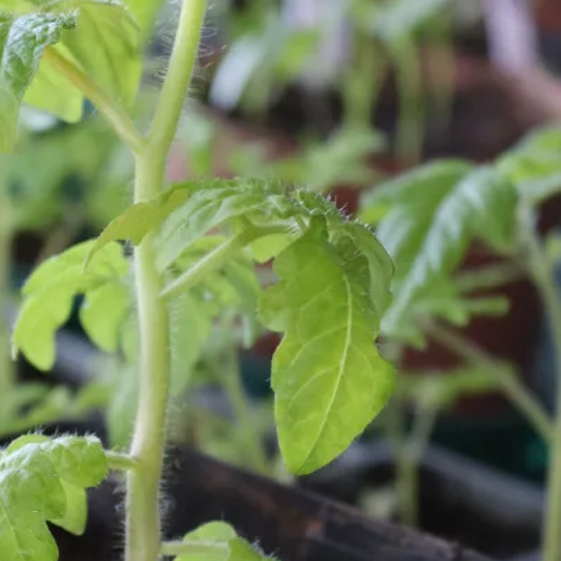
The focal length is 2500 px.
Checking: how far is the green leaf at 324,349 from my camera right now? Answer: Approximately 32.7 centimetres.
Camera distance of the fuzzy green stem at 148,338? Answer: Approximately 35.6 centimetres.
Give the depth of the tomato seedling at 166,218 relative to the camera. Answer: Approximately 34.5 centimetres.
